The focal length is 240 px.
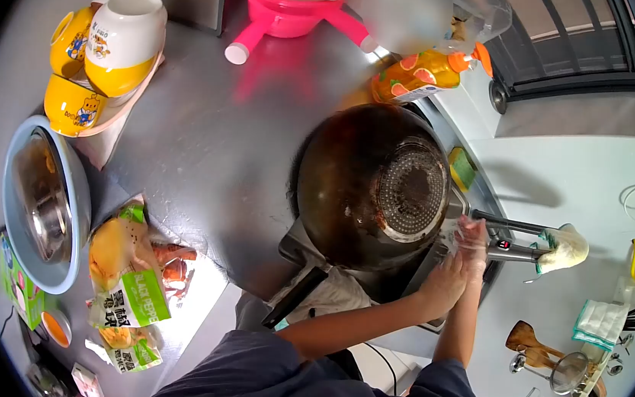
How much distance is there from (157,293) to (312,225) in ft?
0.955

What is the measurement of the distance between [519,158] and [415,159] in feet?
1.262

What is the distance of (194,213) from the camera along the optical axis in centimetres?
39.5

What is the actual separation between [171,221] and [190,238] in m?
0.050

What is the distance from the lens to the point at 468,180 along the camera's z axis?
0.564 metres

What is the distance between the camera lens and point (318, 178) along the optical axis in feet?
1.271

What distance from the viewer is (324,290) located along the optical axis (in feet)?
1.621

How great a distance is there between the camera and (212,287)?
42.0cm

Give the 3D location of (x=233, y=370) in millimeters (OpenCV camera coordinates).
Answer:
(-103, 206, 212)

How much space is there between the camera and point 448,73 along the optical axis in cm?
36.9

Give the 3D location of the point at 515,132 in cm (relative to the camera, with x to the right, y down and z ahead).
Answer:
(50.5, -16.6, 42.5)

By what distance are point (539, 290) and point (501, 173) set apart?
1.296 ft

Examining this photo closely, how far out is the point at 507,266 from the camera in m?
0.633

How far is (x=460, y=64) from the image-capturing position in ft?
0.914

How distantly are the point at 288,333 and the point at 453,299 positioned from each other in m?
0.277

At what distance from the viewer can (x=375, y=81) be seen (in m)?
0.452

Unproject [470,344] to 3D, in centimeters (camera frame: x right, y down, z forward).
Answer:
(29.5, 29.5, 32.2)
